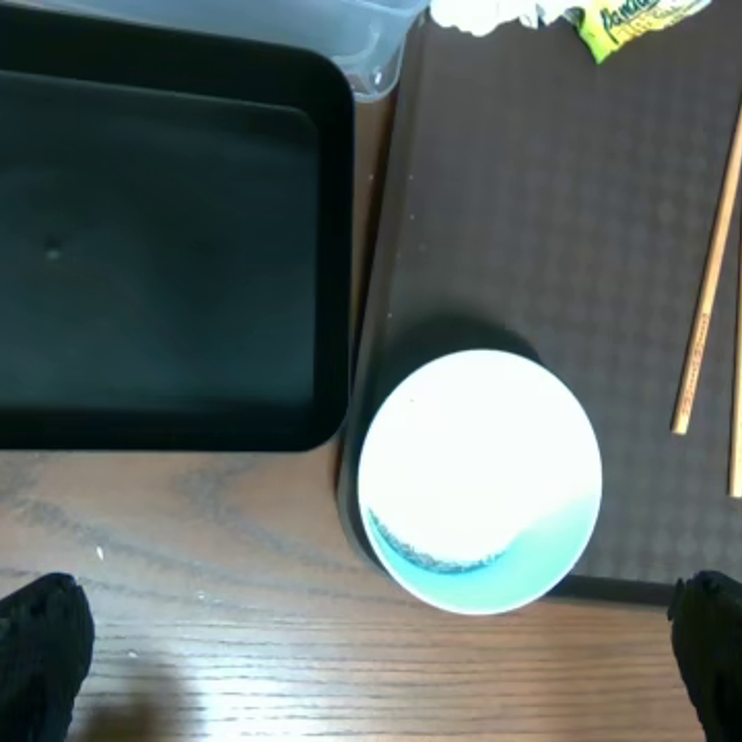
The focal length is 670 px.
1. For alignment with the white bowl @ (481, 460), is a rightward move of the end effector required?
Yes
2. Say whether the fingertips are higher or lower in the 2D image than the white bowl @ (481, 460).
Lower
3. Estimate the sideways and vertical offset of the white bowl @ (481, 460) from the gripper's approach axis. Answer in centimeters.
5.3 right, 11.9 down
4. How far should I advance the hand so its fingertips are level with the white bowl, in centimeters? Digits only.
21.7
